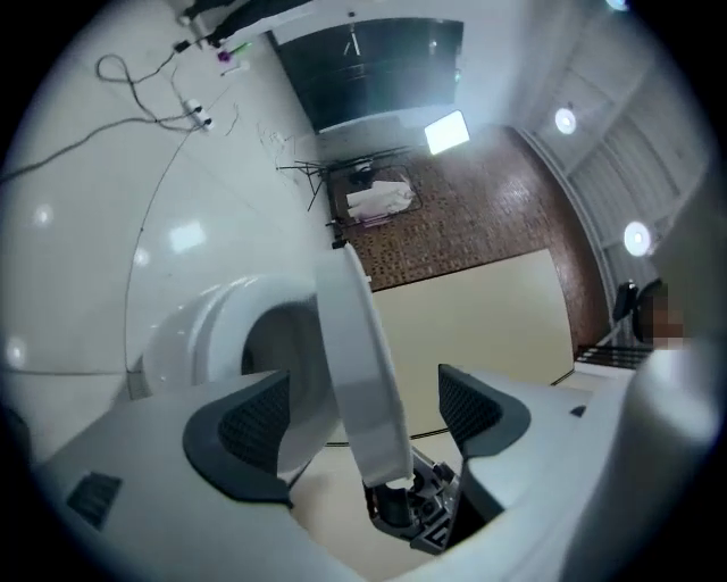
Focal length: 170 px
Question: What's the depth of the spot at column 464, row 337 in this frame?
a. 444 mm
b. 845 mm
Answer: b. 845 mm

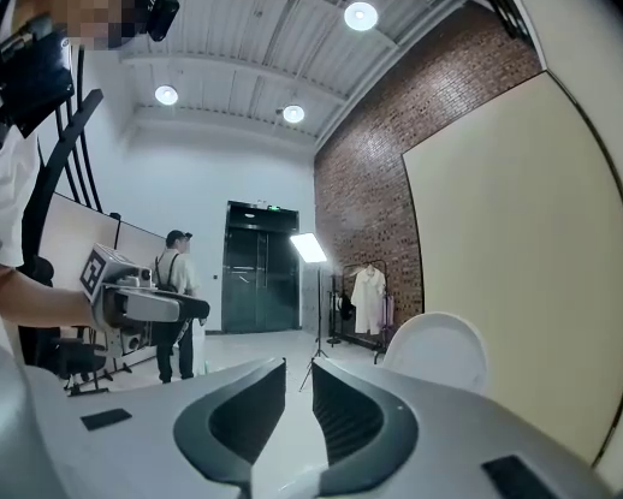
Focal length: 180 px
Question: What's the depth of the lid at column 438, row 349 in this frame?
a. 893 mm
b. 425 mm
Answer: b. 425 mm

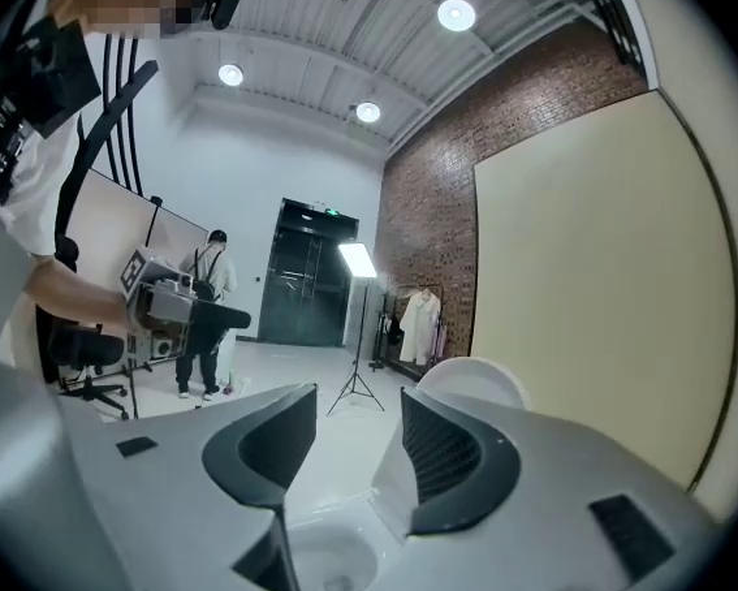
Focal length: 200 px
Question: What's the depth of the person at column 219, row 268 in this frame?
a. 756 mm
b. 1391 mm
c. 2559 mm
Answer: b. 1391 mm

